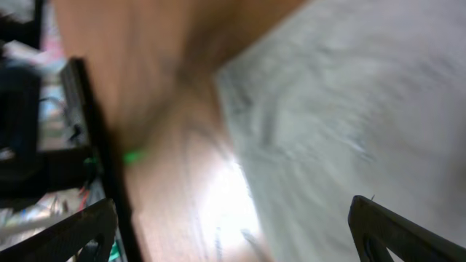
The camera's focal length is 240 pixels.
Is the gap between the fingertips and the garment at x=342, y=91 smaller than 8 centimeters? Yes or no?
No
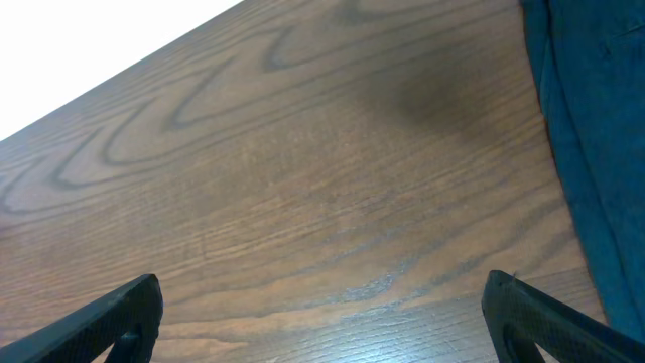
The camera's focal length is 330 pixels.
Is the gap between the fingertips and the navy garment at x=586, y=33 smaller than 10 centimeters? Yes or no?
No
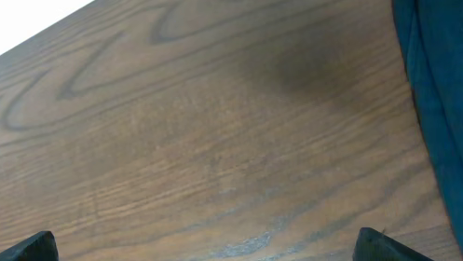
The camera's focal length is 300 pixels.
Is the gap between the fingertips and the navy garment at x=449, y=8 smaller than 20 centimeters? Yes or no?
No
